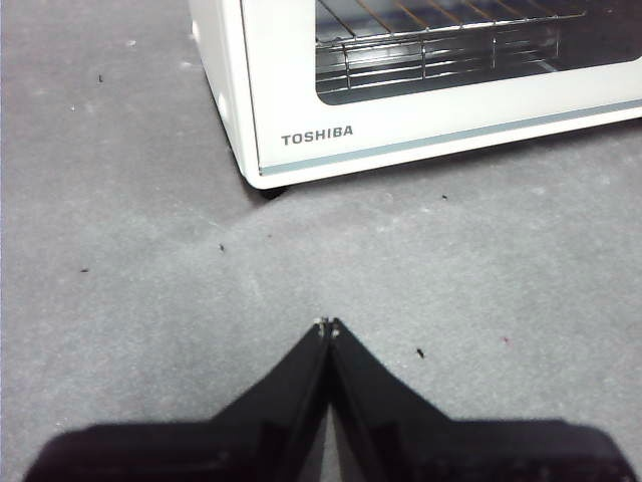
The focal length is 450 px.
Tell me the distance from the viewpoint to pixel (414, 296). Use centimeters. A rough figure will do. About 24 centimeters from the camera.
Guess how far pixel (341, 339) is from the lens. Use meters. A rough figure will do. It's roughly 0.11 meters from the lens.
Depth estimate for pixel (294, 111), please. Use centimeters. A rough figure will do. Depth: 24 centimeters.
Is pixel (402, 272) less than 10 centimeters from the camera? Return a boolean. false
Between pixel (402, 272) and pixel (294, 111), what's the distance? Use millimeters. I'd say 104 millimeters.
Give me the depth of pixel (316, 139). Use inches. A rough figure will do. The camera is 10 inches from pixel (316, 139).
